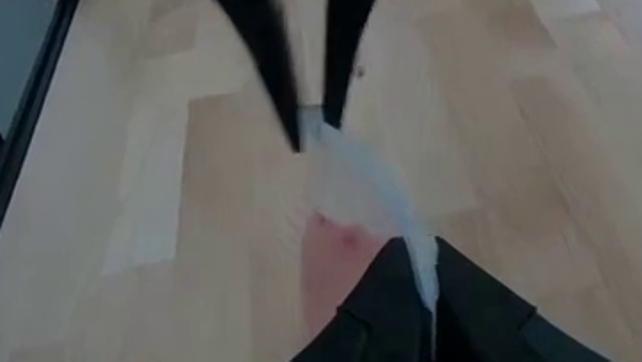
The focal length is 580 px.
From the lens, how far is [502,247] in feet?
0.951

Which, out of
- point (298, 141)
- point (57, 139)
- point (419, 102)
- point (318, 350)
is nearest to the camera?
point (318, 350)

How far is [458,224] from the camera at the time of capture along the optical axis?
304 mm

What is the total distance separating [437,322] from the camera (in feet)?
0.268

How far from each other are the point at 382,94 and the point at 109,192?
0.186 metres

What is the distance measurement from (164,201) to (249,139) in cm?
6.6

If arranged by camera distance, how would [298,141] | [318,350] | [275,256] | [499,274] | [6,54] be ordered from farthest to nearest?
[6,54] > [275,256] > [499,274] > [298,141] > [318,350]

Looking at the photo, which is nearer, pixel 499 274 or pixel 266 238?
pixel 499 274

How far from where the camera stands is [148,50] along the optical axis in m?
0.474

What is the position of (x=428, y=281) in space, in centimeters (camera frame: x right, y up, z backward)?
(1.6, -1.5, -8.4)

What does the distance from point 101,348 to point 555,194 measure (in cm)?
25.0

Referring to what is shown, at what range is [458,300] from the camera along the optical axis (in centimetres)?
7.7

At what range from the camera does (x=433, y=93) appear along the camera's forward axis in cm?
37.2

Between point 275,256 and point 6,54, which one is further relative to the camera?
point 6,54

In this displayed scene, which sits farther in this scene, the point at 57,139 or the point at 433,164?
the point at 57,139

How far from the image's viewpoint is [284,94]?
0.669ft

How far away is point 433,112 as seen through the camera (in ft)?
1.182

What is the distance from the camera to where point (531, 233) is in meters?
0.292

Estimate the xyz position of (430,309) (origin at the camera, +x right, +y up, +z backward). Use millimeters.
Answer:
(15, -18, -81)

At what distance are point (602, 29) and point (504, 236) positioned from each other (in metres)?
0.185

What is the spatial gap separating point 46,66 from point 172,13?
112 millimetres

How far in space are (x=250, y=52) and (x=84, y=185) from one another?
23.5 cm

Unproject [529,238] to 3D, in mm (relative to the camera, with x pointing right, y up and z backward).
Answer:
(107, -29, -289)
